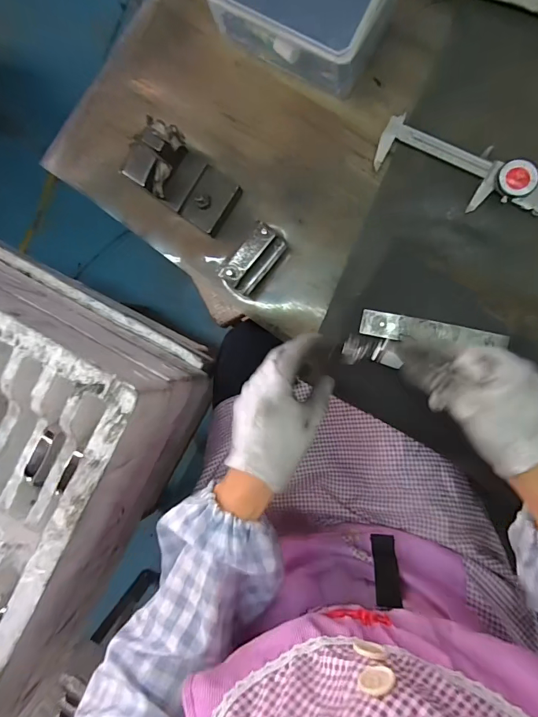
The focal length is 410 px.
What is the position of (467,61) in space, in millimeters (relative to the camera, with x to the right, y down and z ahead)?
(207, -310, 422)

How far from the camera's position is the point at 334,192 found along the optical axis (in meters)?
0.442

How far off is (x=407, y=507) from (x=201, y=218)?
40.5 cm

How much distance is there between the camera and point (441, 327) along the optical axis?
391 millimetres

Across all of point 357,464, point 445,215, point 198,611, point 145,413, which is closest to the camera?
point 198,611

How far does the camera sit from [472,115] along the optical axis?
42.2cm

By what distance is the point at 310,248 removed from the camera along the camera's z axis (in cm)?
44.8

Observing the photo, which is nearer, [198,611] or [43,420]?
[198,611]

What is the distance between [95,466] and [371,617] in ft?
0.829

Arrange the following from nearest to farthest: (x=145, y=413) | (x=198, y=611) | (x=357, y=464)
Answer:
(x=198, y=611)
(x=145, y=413)
(x=357, y=464)

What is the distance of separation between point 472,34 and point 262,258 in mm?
318

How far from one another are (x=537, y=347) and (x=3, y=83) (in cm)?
173.4

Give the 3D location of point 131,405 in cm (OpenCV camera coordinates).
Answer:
(-11.7, 4.0, 34.6)

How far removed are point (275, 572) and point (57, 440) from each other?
234 millimetres

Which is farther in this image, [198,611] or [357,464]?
[357,464]

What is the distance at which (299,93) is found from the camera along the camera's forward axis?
0.457m

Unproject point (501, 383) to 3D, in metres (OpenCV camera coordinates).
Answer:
(0.171, 0.018, 0.298)

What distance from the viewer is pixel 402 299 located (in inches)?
17.22

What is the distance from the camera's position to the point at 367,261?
0.438m

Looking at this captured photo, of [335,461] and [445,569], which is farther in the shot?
[335,461]

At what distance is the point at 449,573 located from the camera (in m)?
0.426

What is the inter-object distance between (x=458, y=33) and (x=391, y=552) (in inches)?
21.14

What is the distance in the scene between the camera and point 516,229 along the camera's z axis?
0.408 meters
